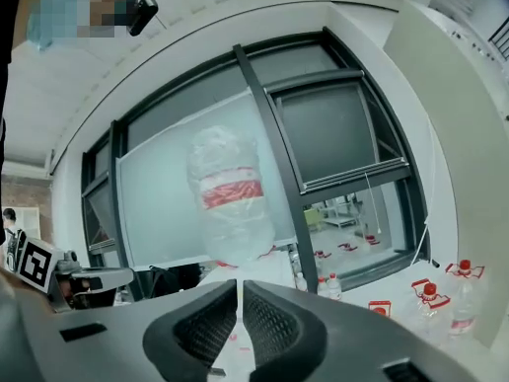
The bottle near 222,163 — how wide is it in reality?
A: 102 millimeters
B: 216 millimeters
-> B
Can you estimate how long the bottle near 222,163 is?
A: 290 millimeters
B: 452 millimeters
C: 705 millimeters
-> B
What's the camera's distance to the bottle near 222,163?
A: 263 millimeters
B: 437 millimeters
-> B
